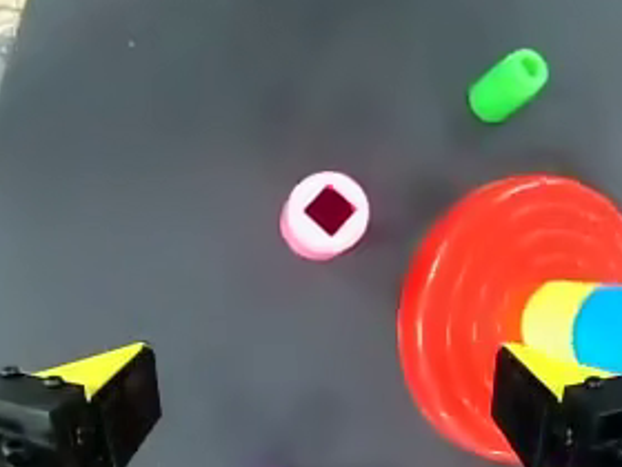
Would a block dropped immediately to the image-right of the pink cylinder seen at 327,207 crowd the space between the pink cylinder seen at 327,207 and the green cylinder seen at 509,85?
yes
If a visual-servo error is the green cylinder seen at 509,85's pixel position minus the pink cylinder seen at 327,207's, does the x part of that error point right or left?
right
